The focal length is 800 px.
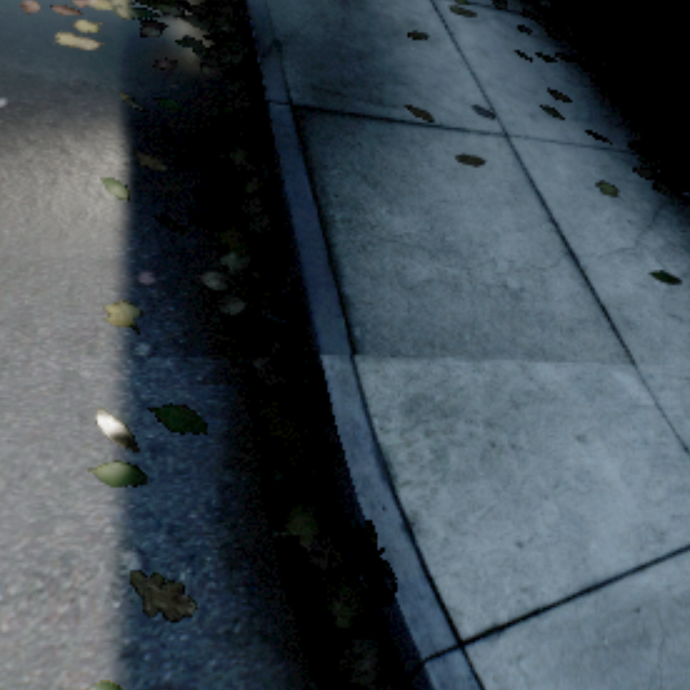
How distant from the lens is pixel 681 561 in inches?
116

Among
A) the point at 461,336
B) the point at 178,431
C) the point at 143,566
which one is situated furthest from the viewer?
the point at 461,336

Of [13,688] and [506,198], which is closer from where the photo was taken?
[13,688]

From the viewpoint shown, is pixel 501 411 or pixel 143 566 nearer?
pixel 143 566

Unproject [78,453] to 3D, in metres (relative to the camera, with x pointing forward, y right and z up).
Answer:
(2.79, -0.90, -0.35)

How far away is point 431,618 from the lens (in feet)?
8.33

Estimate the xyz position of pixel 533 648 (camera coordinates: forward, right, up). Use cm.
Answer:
(257, 58, -91)

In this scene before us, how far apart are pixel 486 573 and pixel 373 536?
15.3 inches

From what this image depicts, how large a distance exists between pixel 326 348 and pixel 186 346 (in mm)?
565

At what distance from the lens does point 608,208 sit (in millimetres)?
4448

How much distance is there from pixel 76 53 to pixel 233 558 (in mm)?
3084

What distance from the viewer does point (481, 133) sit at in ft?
15.2

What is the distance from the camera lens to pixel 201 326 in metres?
3.31

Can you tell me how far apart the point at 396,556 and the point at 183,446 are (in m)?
0.85

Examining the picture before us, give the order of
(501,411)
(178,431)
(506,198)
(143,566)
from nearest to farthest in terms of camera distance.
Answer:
(143,566) → (178,431) → (501,411) → (506,198)

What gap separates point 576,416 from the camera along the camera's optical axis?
10.8 ft

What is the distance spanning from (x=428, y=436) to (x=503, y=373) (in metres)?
0.52

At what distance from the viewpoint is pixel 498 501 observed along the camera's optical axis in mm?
2897

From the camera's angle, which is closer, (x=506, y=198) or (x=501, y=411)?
(x=501, y=411)

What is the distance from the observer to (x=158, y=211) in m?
3.70

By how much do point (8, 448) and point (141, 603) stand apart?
0.69 m

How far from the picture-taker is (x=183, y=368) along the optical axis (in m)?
3.15

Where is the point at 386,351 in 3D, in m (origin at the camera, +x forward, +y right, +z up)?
(3.23, 0.17, -0.01)
